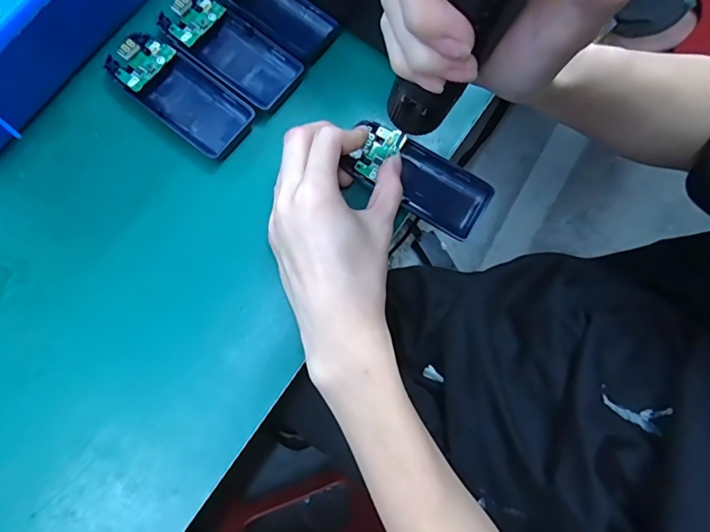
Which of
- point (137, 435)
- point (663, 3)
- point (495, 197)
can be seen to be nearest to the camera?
point (137, 435)

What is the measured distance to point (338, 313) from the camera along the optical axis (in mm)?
248

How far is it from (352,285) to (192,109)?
17.3 centimetres

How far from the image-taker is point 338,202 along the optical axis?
0.25m

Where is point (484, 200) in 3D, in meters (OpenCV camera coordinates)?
(0.087, -0.045, 0.316)

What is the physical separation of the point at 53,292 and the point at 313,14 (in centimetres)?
26.1

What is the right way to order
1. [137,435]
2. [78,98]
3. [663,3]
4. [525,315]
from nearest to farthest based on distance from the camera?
[137,435]
[78,98]
[525,315]
[663,3]

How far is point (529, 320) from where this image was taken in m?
0.42

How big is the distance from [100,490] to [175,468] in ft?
0.15

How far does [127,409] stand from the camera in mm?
266

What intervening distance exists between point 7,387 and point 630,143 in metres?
0.44

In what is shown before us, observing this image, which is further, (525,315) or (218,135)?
(525,315)

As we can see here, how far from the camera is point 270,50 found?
1.038 feet

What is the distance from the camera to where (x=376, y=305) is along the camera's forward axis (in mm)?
256

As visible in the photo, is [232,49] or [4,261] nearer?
[4,261]

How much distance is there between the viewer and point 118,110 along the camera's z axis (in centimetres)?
30.1

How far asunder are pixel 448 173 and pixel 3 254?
296mm

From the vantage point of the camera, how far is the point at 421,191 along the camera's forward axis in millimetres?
318

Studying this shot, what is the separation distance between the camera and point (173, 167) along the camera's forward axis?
0.990 ft

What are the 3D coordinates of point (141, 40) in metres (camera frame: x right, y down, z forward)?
(-0.147, -0.155, 0.299)

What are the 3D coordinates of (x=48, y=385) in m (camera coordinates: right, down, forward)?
(-0.188, 0.073, 0.264)

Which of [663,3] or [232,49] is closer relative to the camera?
[232,49]

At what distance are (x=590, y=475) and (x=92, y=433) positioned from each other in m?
0.34
